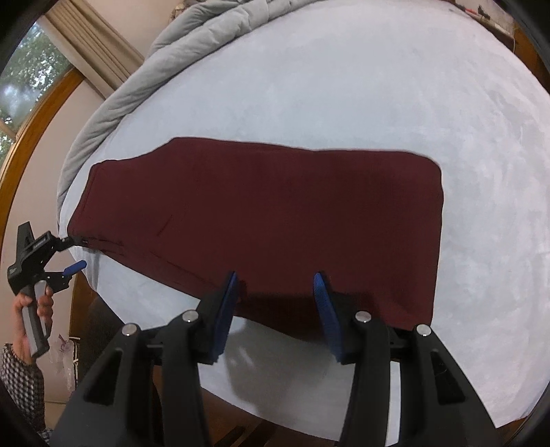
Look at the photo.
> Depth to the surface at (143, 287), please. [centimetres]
roughly 23.2 cm
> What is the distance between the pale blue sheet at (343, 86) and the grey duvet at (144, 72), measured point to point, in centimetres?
roughly 65.0 cm
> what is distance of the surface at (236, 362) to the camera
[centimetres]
roughly 16.1 cm
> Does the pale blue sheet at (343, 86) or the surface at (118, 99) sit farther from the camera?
the surface at (118, 99)
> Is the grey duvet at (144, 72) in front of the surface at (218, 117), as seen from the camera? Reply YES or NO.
NO
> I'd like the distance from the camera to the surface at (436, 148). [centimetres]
roughly 16.3 cm
